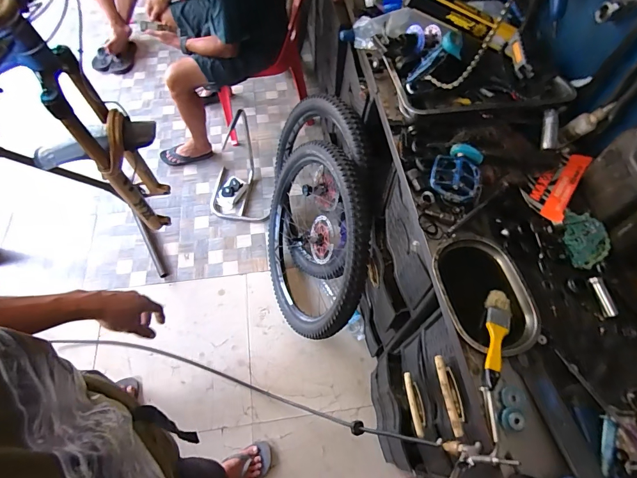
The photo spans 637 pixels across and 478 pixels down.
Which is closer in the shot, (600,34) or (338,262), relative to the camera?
(600,34)

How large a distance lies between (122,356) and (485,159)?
4.660 ft

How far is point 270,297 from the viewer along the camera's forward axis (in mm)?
1511

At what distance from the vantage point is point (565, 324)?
62.6cm

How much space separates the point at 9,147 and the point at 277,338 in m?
1.198

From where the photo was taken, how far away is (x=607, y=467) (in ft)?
1.664

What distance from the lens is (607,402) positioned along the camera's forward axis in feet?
1.853

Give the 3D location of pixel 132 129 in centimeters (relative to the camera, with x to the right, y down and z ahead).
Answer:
(-48.4, -28.5, 93.5)

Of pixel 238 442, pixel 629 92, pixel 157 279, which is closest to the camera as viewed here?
pixel 629 92

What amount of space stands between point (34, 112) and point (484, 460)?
160.0cm

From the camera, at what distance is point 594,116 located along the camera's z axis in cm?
73.1

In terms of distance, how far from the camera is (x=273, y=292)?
1522 mm

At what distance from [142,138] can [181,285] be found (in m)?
0.788

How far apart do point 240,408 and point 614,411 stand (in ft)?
3.716

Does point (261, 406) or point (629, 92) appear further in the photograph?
point (261, 406)

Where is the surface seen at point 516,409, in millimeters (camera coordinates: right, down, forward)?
(302, 261, 548)

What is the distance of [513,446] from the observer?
532 millimetres

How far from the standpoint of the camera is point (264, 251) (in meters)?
1.601

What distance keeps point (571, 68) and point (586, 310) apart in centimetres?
51.8

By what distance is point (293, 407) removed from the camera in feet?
4.293

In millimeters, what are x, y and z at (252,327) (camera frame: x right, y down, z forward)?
(-270, 363, 1475)

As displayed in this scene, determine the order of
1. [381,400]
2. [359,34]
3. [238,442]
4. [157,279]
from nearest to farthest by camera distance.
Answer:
[359,34]
[381,400]
[238,442]
[157,279]

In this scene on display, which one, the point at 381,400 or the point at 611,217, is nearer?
the point at 611,217
